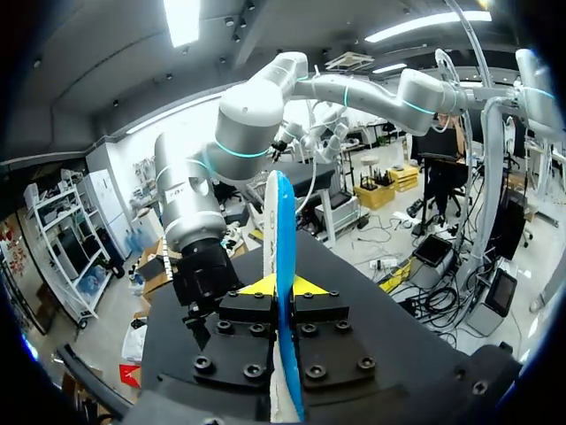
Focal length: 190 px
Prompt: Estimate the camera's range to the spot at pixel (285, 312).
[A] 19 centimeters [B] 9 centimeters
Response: [B] 9 centimeters

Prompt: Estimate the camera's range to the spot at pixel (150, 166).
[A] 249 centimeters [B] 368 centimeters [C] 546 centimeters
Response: [B] 368 centimeters

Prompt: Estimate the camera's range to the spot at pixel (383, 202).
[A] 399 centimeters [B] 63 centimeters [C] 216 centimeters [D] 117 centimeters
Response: [C] 216 centimeters

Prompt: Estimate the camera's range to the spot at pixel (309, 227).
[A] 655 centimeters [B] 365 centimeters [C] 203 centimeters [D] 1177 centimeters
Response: [C] 203 centimeters

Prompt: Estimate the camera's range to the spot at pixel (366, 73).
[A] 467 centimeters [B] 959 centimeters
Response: [A] 467 centimeters

